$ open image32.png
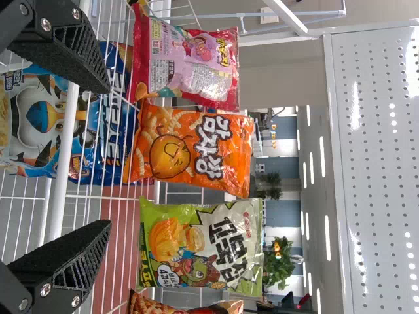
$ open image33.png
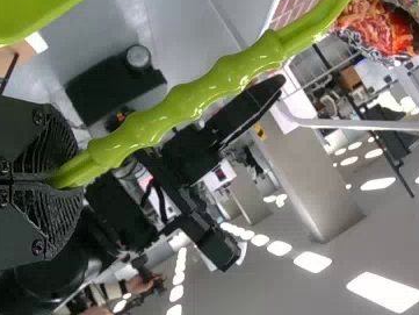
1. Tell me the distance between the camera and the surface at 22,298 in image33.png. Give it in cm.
approximately 49.5 cm
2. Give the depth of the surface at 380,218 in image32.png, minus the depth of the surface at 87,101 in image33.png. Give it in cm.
-231.6 cm
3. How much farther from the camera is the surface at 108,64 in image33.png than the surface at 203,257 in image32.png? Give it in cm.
234.5 cm
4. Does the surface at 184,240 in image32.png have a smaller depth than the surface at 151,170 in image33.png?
yes
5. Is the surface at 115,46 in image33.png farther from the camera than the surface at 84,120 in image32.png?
yes
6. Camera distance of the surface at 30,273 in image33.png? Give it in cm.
approximately 48.8 cm
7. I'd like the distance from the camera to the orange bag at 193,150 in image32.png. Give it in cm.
approximately 45.2 cm
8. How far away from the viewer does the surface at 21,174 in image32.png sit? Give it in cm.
approximately 48.4 cm
